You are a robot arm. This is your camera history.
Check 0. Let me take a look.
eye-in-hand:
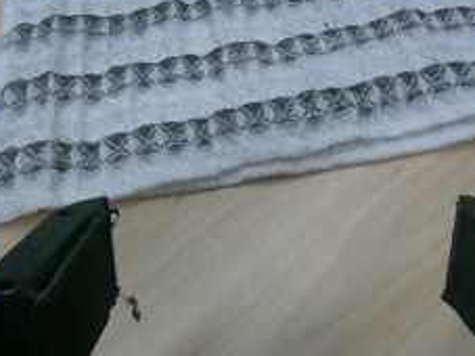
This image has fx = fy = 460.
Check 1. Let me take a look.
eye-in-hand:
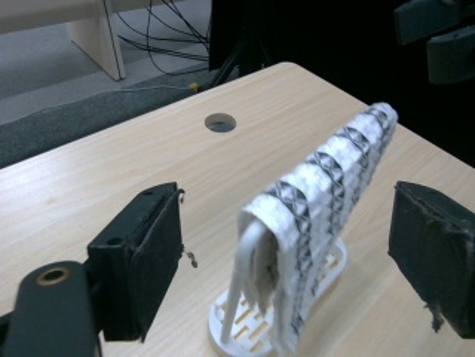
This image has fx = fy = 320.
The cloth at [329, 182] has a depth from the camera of seventeen centimetres.
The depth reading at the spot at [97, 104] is one hundred fifty-one centimetres.
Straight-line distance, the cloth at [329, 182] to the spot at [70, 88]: one hundred seventy centimetres.
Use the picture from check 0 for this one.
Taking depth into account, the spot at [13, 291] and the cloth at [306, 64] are fifteen centimetres apart.
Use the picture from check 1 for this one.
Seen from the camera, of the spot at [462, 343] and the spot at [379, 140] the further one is the spot at [462, 343].
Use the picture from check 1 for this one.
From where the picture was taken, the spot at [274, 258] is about seventeen centimetres away.
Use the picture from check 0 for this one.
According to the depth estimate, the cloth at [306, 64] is eighteen centimetres from the camera.
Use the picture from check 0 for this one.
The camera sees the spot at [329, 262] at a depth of fourteen centimetres.
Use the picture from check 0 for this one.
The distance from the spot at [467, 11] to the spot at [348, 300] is fourteen centimetres.
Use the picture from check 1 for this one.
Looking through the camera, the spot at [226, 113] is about fifty-two centimetres away.
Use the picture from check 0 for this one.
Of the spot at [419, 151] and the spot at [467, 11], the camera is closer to the spot at [419, 151].
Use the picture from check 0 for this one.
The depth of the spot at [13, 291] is six centimetres.
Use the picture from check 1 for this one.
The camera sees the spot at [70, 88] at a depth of one hundred fifty-eight centimetres.
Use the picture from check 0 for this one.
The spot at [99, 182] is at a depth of sixteen centimetres.
